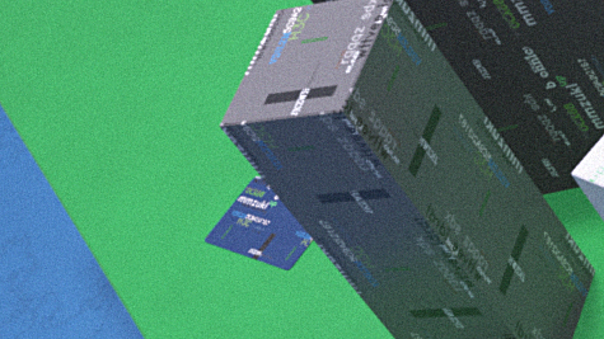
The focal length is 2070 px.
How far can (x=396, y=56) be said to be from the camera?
0.954 m

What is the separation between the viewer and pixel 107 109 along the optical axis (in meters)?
1.450

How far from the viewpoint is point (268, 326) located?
1.196 m

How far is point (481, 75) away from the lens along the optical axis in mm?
1082

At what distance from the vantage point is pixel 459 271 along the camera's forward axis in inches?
38.83

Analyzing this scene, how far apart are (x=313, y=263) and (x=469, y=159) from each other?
0.778ft

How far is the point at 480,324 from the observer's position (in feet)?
3.338

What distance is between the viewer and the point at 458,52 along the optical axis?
1073mm

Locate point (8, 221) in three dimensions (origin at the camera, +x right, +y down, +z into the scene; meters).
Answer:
(-0.376, 0.067, 2.670)

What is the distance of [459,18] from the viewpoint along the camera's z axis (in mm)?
1053

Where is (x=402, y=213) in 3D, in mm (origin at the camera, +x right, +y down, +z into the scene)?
(47, 21, 965)

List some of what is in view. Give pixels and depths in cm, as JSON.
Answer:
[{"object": "card", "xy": [261, 229], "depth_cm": 126.1}, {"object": "box", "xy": [411, 193], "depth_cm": 95.5}]
